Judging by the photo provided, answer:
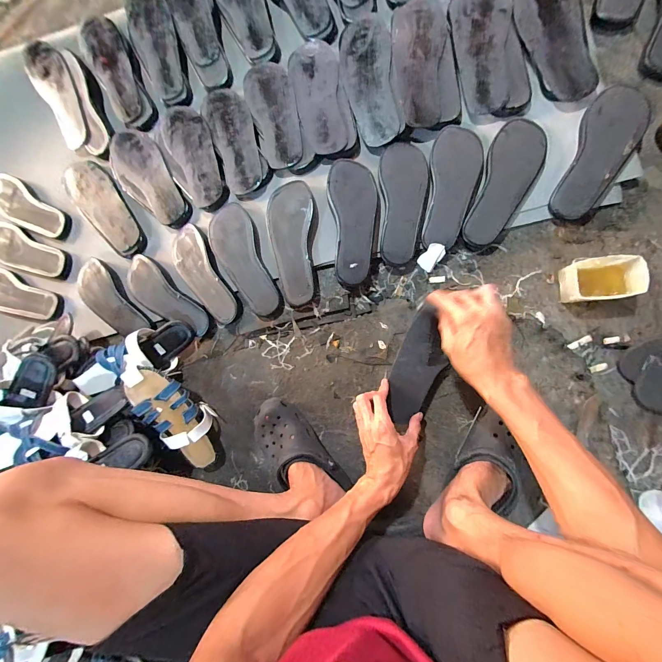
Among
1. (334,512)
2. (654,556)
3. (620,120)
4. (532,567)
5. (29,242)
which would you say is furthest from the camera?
(29,242)

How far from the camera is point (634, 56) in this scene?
0.526 meters

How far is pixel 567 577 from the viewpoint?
0.206 meters

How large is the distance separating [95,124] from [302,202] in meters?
0.539

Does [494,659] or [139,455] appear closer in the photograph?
[494,659]

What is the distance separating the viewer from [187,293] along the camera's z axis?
0.621 meters

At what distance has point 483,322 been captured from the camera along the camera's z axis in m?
0.394

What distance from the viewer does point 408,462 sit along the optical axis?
0.453 meters

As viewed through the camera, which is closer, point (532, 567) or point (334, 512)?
point (532, 567)

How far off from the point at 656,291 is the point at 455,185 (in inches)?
15.22

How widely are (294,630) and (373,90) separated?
2.689 feet

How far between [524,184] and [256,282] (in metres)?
0.511

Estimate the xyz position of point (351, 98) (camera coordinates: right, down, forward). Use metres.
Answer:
(0.039, -0.446, 0.572)

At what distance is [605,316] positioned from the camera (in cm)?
52.0

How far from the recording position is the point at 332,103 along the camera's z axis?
57.1 cm

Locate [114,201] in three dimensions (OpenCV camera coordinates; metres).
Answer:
(-0.478, -0.285, 0.655)

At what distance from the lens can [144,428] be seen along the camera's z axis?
579 millimetres

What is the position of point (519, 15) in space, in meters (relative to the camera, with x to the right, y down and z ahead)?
(0.339, -0.566, 0.533)

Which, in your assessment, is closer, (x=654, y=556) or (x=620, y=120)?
(x=654, y=556)

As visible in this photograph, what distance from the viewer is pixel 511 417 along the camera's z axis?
361mm

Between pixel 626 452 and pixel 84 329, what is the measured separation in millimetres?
1090

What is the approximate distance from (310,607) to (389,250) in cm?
52.5

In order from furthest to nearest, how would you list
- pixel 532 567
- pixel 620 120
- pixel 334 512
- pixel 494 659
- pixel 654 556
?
pixel 620 120, pixel 334 512, pixel 654 556, pixel 532 567, pixel 494 659
